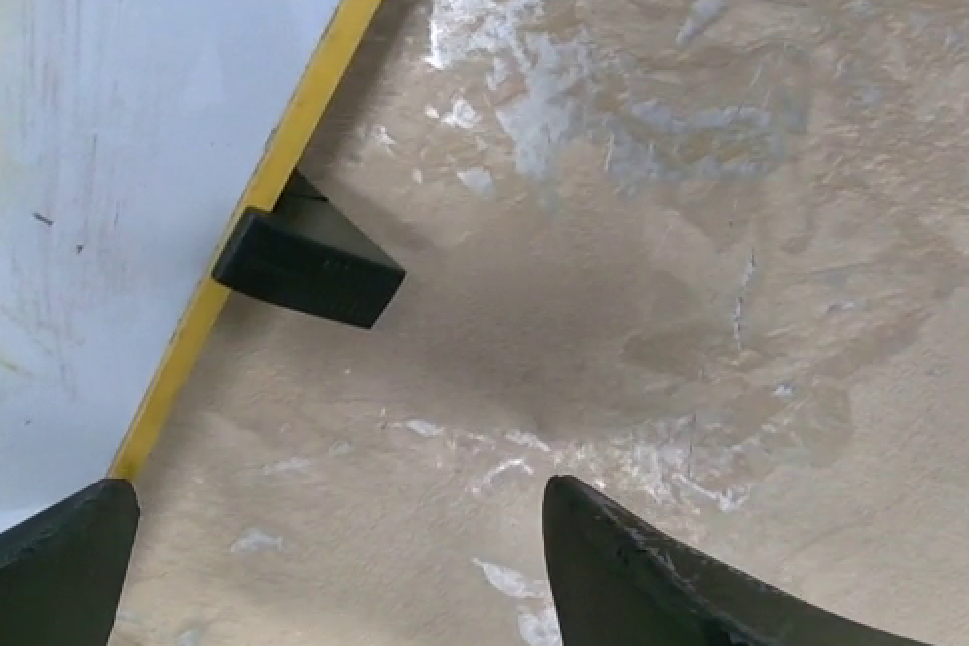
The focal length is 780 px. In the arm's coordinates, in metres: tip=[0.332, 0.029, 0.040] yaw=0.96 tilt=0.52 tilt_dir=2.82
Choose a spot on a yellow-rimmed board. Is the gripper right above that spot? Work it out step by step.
Yellow-rimmed board: at (12, 88)
Going straight down, the gripper lands at: (359, 440)
Offset right in the picture ≈ -0.040 m
Offset up in the picture ≈ 0.072 m
Picture right, in the arm's axes = (cos(yaw), sin(yaw)) = (cos(0.96), sin(0.96)) = (0.574, 0.819)
Picture up, in the arm's axes = (-sin(yaw), cos(yaw)) = (-0.819, 0.574)
Move = offset right * picture right + offset up * picture up = -0.040 * (0.574, 0.819) + 0.072 * (-0.819, 0.574) = (-0.082, 0.009) m
New position = tip + move = (0.332, 0.029) + (-0.082, 0.009) = (0.250, 0.038) m
Distance to move = sqrt((-0.082)^2 + 0.009^2) = 0.082 m
Lined up (within 0.02 m)? 0.082 >= 0.02, so no
